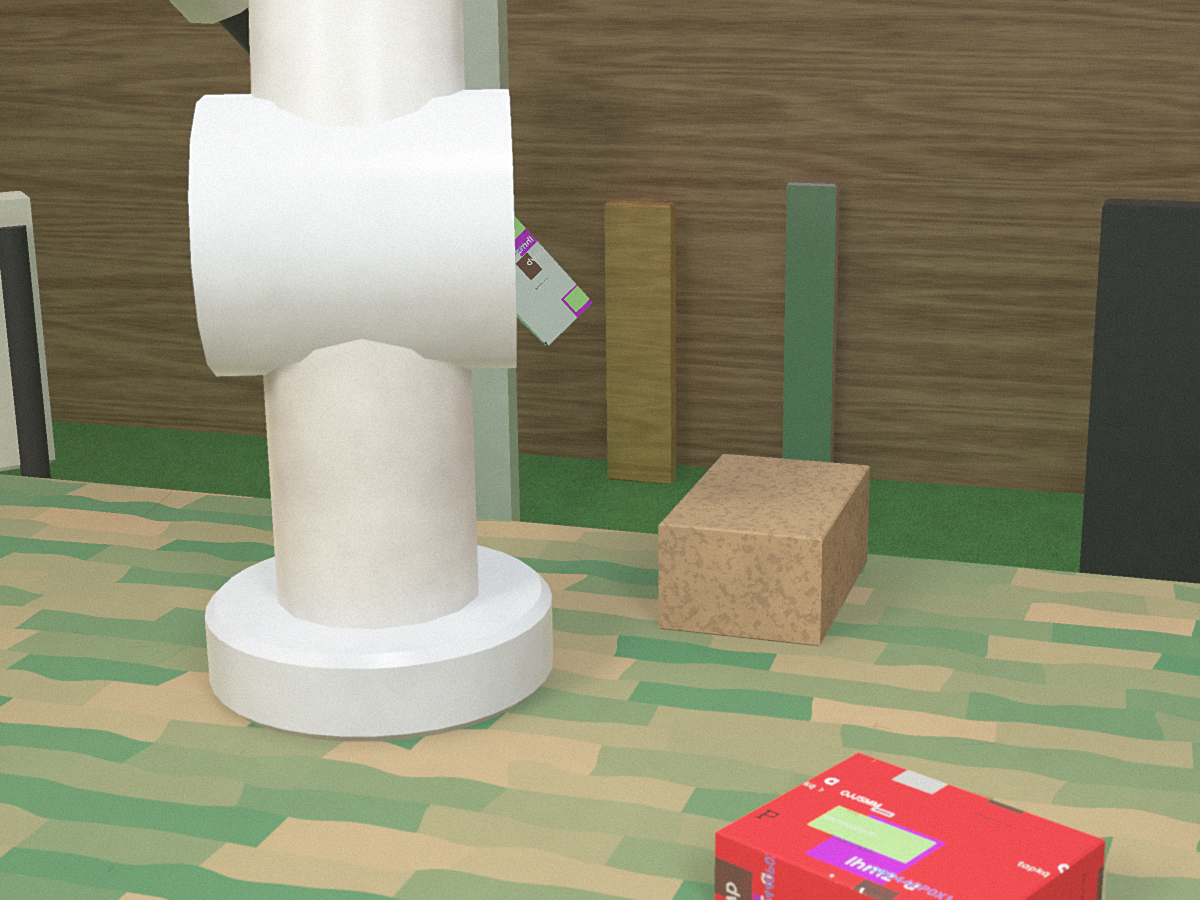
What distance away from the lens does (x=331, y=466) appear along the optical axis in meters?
0.715

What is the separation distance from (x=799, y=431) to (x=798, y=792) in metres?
3.075

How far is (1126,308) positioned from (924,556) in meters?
0.867

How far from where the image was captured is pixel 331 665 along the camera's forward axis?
0.707 metres

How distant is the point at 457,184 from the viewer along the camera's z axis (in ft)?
2.230

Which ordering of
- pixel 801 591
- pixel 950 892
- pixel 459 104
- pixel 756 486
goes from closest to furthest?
1. pixel 950 892
2. pixel 459 104
3. pixel 801 591
4. pixel 756 486

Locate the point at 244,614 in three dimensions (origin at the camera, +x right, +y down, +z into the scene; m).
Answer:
(-0.137, 0.064, 0.748)

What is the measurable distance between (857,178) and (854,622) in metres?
2.839

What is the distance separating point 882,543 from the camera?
3380mm

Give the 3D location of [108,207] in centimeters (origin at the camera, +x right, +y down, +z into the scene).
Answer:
(-102.3, -50.5, 402.4)

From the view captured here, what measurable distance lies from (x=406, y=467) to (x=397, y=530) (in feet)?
0.081

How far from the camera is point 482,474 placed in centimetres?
318.8

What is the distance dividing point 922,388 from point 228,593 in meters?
2.992

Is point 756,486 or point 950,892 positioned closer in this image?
point 950,892

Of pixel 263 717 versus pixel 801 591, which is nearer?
pixel 263 717

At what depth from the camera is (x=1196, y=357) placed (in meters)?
2.532

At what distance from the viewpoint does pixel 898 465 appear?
3.714 m

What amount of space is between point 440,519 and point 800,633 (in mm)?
167

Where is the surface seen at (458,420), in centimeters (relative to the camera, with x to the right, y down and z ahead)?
(-5.3, -1.1, 73.1)

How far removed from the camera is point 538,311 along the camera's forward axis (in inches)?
46.28

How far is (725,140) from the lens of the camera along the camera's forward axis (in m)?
3.629

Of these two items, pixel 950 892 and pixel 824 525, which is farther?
pixel 824 525

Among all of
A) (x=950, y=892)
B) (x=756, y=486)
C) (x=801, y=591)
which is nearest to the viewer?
(x=950, y=892)
